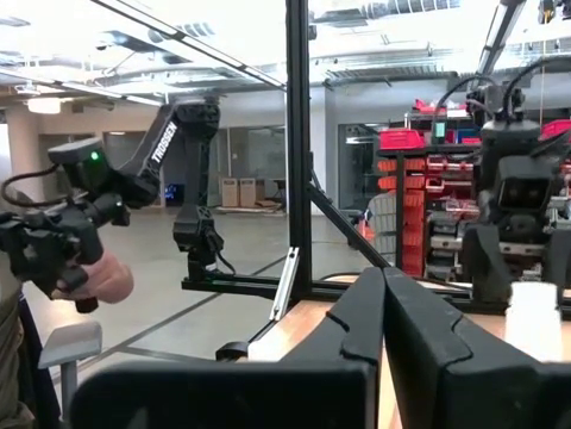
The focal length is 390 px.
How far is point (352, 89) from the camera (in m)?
5.023
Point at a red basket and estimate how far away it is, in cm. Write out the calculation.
Location: (400, 138)
Endpoints: (381, 139), (422, 139)
Size in pixels = 422 − 381 = 41 px
Physical size ≈ 27.4 cm
Depth = focal length × physical size ÷ size in pixels = 390 × 27.4 ÷ 41 = 260.6 cm
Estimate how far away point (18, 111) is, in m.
4.830
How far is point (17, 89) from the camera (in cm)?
477.1
